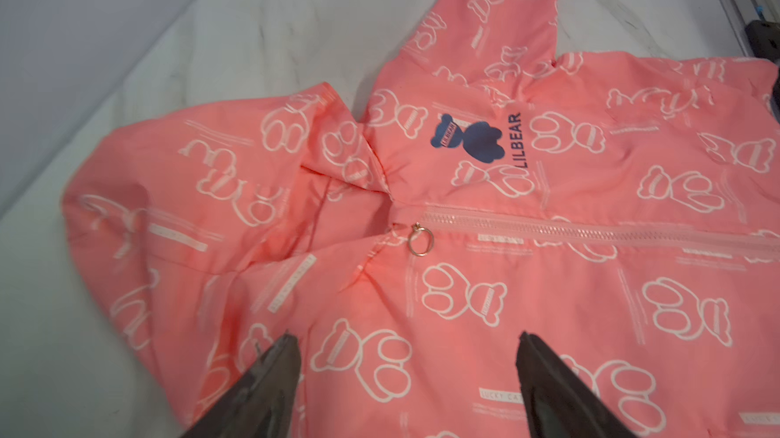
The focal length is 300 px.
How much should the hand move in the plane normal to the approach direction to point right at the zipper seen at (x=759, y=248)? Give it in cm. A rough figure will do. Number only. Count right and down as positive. 29, 7
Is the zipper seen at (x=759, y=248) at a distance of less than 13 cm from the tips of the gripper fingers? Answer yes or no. No.
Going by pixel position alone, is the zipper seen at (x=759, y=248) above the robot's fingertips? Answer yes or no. Yes.
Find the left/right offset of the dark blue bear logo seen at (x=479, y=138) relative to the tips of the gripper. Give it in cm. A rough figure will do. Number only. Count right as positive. 6
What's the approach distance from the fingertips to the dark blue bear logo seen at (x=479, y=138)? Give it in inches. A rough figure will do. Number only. 8
